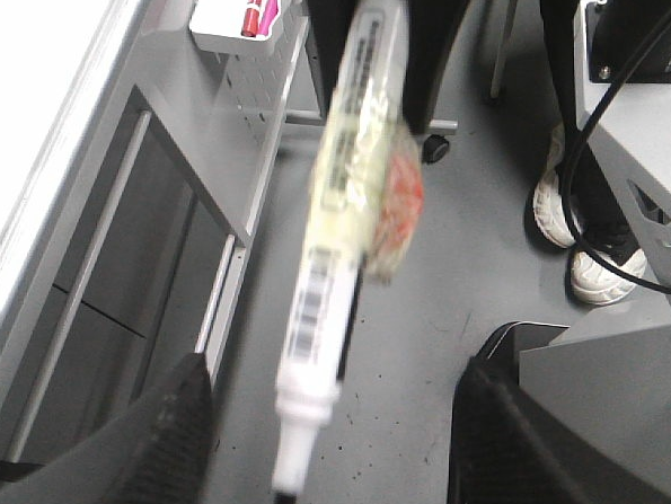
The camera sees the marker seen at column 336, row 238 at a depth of 115 mm.
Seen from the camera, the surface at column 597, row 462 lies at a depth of 78 mm.
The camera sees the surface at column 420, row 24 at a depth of 119 mm.
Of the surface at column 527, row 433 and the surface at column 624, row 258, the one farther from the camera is the surface at column 624, row 258.
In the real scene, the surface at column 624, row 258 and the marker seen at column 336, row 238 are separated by 1038 mm, point to point.
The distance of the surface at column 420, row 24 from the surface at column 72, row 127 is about 291 mm.
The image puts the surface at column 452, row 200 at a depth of 1196 mm.
